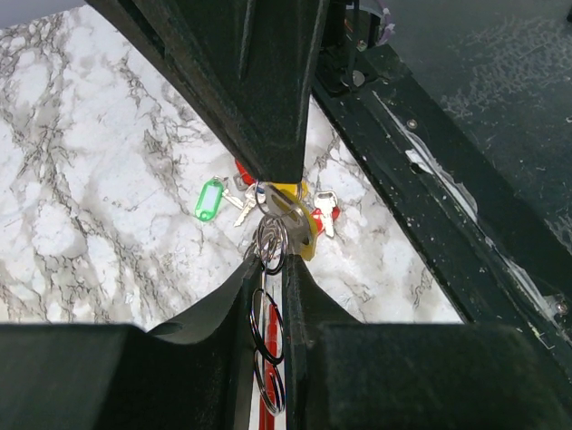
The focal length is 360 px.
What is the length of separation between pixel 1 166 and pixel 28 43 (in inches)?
8.65

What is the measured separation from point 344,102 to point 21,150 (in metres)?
0.399

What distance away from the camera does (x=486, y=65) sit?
0.460 meters

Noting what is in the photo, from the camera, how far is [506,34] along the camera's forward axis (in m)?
0.485

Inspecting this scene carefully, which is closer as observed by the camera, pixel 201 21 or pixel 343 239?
pixel 201 21

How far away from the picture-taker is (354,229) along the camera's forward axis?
36.3cm

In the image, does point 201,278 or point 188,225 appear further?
point 188,225

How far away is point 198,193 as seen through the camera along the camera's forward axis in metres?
0.391

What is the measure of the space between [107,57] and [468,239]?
1.707 ft

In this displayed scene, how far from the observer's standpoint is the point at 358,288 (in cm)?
33.6

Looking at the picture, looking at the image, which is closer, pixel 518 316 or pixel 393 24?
pixel 518 316

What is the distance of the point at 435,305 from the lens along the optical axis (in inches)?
12.80

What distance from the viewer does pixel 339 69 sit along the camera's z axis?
1.504ft

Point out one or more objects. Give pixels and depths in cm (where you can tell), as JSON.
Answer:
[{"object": "loose keys", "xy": [325, 210], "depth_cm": 37.2}, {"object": "green tag", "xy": [210, 198], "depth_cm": 38.5}, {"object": "keyring", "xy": [267, 341]}, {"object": "yellow-headed key", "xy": [295, 219], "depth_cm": 15.0}]

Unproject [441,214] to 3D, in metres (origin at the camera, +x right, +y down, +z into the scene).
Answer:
(0.162, 0.000, 0.368)

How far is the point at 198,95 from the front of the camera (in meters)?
0.103

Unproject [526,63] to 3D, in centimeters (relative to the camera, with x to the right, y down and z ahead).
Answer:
(31.5, -19.9, 45.9)

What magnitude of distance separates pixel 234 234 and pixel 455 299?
0.733 ft
